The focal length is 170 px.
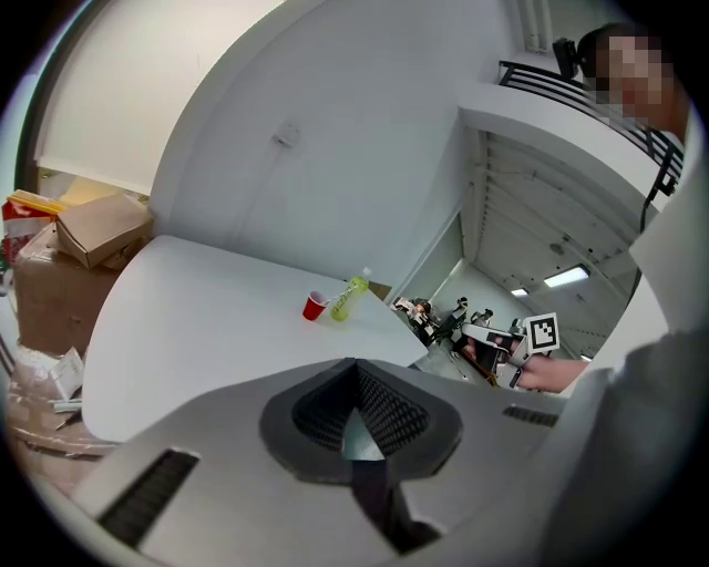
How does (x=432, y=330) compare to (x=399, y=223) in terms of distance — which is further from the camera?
(x=432, y=330)

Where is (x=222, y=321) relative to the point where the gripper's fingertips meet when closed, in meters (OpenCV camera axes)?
(-0.310, 0.039, 0.209)

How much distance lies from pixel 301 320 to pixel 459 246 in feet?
13.59

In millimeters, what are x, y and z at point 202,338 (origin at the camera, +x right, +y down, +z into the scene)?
(-305, 114, 257)

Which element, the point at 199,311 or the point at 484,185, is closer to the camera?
the point at 199,311

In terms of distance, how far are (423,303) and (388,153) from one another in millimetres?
4153

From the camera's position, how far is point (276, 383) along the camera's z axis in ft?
0.23

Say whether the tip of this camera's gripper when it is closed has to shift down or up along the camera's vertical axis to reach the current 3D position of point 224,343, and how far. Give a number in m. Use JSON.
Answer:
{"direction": "down", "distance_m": 0.076}

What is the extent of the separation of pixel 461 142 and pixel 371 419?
1.93 metres

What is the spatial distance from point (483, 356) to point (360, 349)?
36.2 cm

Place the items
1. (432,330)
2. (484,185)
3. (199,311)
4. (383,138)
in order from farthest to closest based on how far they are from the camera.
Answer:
(432,330) > (484,185) > (383,138) > (199,311)

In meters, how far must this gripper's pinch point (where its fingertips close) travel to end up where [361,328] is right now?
0.56

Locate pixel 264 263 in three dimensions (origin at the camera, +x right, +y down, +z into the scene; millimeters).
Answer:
(-374, -77, 643)

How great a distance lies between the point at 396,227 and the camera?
50.16 inches

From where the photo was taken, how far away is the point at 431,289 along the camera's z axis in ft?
13.33

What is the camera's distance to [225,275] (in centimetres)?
44.2

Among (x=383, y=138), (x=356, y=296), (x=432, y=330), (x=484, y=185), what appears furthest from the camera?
(x=432, y=330)

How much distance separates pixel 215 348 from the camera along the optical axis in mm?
262

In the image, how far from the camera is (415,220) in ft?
4.59

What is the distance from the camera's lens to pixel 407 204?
1.18m

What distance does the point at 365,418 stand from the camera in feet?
0.30

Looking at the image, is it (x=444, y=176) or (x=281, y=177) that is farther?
(x=444, y=176)

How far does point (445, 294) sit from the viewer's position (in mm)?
4380

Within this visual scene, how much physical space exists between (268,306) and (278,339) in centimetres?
12.1

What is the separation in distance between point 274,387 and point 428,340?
3281 mm

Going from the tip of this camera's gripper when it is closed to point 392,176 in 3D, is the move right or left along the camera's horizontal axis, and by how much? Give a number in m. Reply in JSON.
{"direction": "right", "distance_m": 0.229}

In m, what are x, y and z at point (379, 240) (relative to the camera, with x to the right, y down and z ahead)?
(0.191, -0.311, 1.246)
